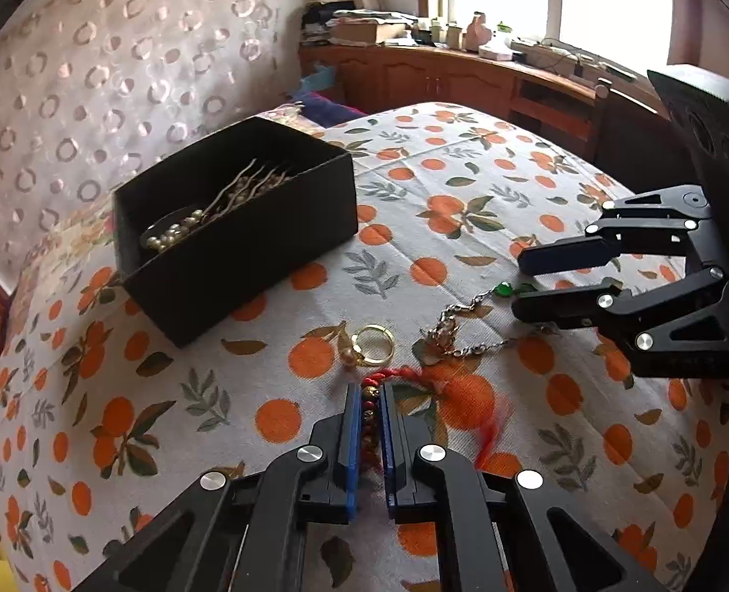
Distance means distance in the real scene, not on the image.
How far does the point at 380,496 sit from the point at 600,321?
0.392 feet

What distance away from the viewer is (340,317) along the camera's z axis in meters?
0.156

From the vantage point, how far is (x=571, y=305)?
0.121m

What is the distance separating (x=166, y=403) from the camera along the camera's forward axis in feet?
0.423

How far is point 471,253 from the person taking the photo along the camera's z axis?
7.10 inches

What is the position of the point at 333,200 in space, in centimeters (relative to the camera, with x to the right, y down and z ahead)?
(-1.6, -5.1, 16.1)

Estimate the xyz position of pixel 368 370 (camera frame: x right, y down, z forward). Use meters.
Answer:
(0.002, 0.033, 0.137)

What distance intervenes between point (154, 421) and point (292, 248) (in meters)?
0.118

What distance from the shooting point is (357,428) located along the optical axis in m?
0.090

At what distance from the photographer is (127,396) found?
0.428 ft

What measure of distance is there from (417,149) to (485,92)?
115.3cm

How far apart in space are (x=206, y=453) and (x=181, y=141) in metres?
2.078

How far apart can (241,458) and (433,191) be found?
21.2cm

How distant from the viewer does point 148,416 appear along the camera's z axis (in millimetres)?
124

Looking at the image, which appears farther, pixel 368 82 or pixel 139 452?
pixel 368 82

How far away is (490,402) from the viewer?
123 mm

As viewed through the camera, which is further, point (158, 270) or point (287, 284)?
point (287, 284)

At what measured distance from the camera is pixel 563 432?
110 mm

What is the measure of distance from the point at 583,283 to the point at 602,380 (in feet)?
0.220

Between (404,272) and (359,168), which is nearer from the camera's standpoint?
(404,272)

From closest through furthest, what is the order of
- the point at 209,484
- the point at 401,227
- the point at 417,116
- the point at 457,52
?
the point at 209,484 → the point at 401,227 → the point at 417,116 → the point at 457,52

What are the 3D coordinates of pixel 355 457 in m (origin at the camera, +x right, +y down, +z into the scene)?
(-0.003, 0.044, 0.077)

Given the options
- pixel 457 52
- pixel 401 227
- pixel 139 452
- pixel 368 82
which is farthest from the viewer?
pixel 368 82
